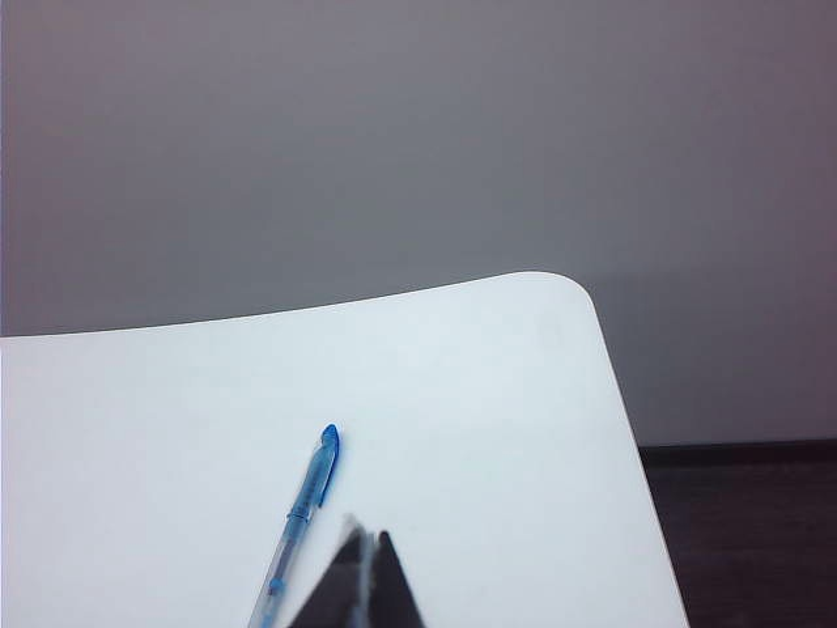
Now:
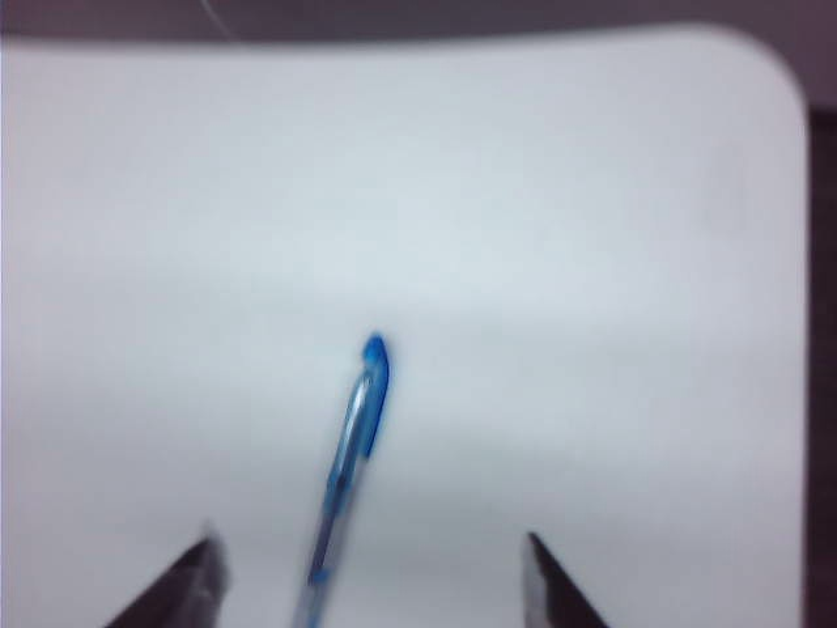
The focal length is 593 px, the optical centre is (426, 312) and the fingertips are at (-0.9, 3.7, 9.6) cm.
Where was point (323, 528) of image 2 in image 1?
[284, 550]
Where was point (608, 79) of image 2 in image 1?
[471, 299]
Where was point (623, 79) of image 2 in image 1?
[479, 298]
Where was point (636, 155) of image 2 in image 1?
[491, 326]
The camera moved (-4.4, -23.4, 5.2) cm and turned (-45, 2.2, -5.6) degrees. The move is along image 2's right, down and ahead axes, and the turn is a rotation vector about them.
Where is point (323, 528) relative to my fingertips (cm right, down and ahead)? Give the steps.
Match in image 1: (284, 550)
Lens distortion: small
Without the rotation = (284, 550) rotated by (45, -2.2, 5.6) degrees = (257, 42)
Parallax in y = 42 − 528 = -486 px
Pixels from centre = 42 − 312 = -270 px
Depth = (focal length × move down − pixels from centre × move ahead) ÷ parallax = (593 × (-23.4) − (-270) × 5.2) ÷ (-486) = (-13876.2 − (-1404)) ÷ (-486) = -12472.2 ÷ (-486) = 25.7 cm
Right of the camera = (x − centre x) × depth ÷ focal length = (323 − 426) × 25.7 ÷ 593 = -4.5 cm
Down from the camera = (y − centre y) × depth ÷ focal length = (528 − 312) × 25.7 ÷ 593 = 9.4 cm
Offset = (right, down, depth) − fingertips = (-4.5, 9.4, 25.7) − (-0.9, 3.7, 9.6) = (-3.6, 5.7, 16.1) cm
Between the fingers? no
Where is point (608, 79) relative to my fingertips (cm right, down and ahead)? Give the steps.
Match in image 1: (471, 299)
Lens distortion: small
Without the rotation = (471, 299) rotated by (45, -2.2, 5.6) degrees = (494, -299)
Parallax in y = -299 − 79 = -378 px
Pixels from centre = -299 − 312 = -611 px
Depth = (focal length × move down − pixels from centre × move ahead) ÷ parallax = (593 × (-23.4) − (-611) × 5.2) ÷ (-378) = (-13876.2 − (-3177.2)) ÷ (-378) = -10699 ÷ (-378) = 28.3 cm
Right of the camera = (x − centre x) × depth ÷ focal length = (608 − 426) × 28.3 ÷ 593 = 8.7 cm
Down from the camera = (y − centre y) × depth ÷ focal length = (79 − 312) × 28.3 ÷ 593 = -11.1 cm
Offset = (right, down, depth) − fingertips = (8.7, -11.1, 28.3) − (-0.9, 3.7, 9.6) = (9.6, -14.8, 18.7) cm
Between the fingers? no
